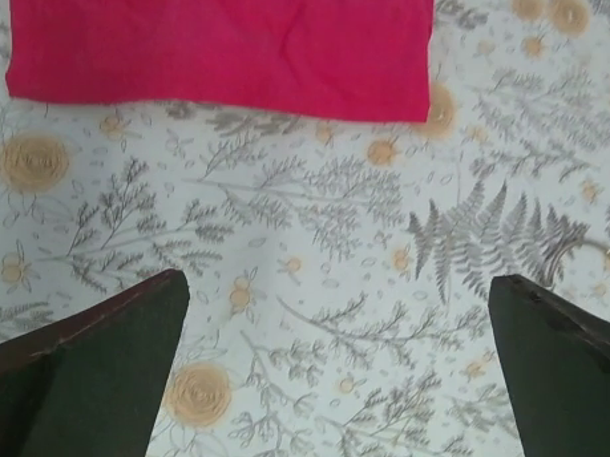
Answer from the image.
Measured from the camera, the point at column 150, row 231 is 34.6 cm away.
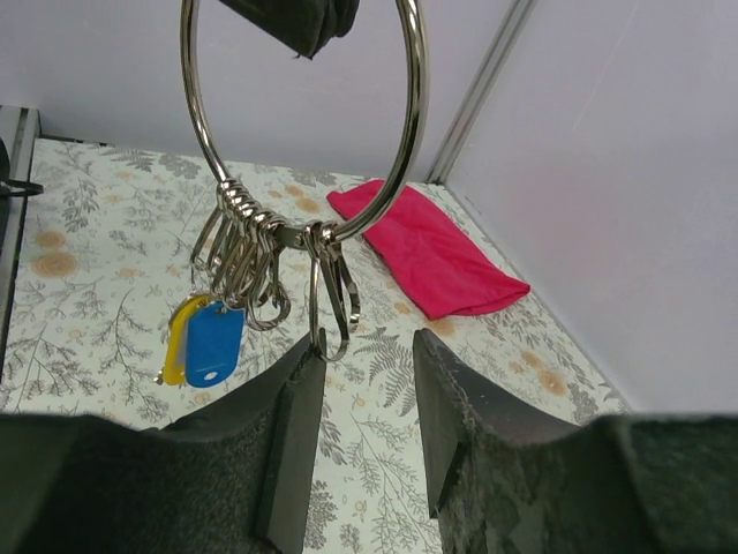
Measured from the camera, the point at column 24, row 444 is 3.3 cm away.
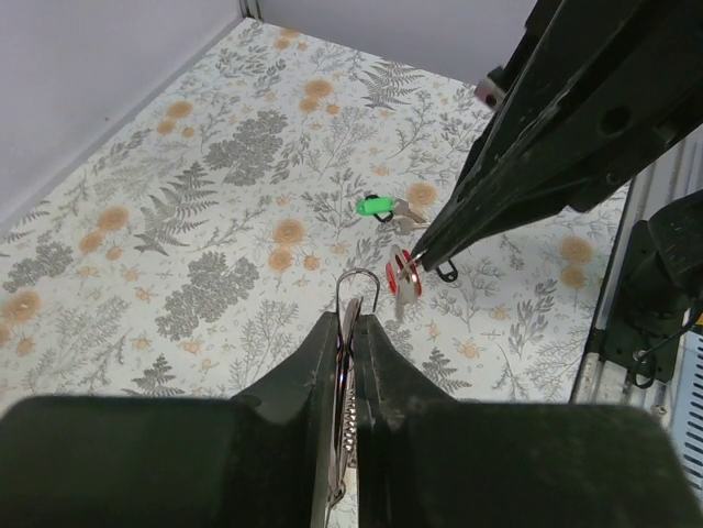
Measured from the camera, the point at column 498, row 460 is 3.1 cm away.
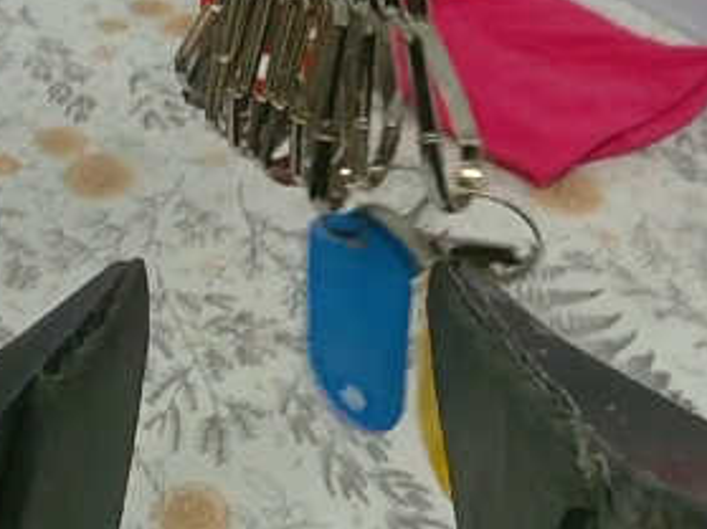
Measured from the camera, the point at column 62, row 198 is 51.7 cm away.
